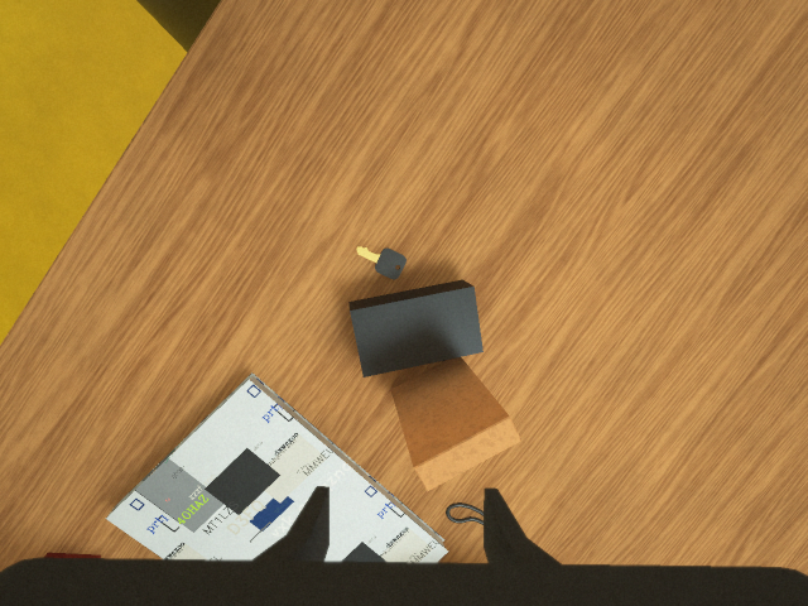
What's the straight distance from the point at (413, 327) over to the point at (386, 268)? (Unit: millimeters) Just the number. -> 53
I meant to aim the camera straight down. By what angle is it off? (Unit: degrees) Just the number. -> 14
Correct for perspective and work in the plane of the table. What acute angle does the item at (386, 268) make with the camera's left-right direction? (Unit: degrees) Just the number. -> 26
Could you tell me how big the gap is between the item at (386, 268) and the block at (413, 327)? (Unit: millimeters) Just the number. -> 11
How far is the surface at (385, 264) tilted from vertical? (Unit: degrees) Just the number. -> 90
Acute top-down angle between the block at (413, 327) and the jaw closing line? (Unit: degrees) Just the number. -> 10
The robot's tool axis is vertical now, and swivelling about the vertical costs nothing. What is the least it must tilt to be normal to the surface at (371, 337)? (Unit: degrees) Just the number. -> 0
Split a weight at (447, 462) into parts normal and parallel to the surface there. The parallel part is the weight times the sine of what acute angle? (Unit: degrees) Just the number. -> 0
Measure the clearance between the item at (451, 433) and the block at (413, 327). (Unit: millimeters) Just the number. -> 9
